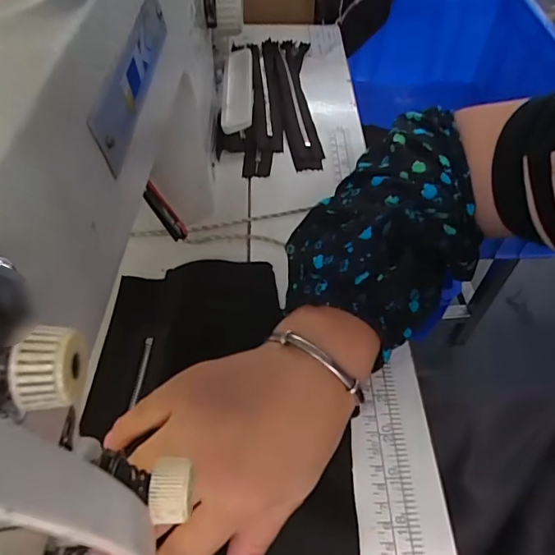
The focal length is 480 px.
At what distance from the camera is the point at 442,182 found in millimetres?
315

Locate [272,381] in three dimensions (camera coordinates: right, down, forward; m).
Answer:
(-0.003, 0.051, 0.231)

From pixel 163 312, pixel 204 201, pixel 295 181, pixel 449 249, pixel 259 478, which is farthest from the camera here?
pixel 295 181

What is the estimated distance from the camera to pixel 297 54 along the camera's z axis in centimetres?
54.2

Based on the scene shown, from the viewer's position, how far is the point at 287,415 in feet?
0.740

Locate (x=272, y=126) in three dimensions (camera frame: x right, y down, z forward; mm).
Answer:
(-5, -146, 462)

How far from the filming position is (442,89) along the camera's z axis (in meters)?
1.037

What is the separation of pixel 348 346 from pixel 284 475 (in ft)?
0.239

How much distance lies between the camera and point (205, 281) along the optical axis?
13.96 inches

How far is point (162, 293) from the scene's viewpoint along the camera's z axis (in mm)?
348

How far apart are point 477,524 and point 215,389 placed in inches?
11.29

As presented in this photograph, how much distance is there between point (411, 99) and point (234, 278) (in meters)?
0.838

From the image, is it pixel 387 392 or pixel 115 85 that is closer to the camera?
pixel 115 85

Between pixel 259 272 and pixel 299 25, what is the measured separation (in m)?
0.369

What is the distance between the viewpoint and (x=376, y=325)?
26.1cm

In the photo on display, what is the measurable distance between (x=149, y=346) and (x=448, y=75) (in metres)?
0.950

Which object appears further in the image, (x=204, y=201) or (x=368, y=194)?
(x=204, y=201)

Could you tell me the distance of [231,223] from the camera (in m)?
0.392

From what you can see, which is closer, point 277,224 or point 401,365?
point 401,365

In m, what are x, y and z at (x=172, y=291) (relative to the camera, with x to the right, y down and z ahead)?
(-0.077, 0.011, 0.348)

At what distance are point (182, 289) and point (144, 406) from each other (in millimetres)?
114

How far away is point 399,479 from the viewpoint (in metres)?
0.277

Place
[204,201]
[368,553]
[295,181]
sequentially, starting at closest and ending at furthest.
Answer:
[368,553], [204,201], [295,181]
